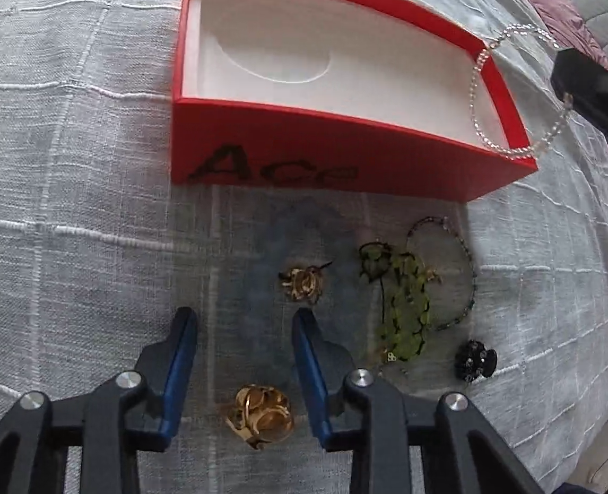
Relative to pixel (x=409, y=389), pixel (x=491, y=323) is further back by 3.4 centimetres.
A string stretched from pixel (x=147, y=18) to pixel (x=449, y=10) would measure 32.9 centimetres.
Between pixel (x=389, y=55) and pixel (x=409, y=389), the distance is 16.4 centimetres.
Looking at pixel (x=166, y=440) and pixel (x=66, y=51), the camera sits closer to pixel (x=166, y=440).
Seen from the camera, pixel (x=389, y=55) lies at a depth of 13.7 centimetres.
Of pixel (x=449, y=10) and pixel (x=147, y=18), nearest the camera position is pixel (x=147, y=18).
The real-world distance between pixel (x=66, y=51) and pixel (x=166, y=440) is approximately 17.7 centimetres.
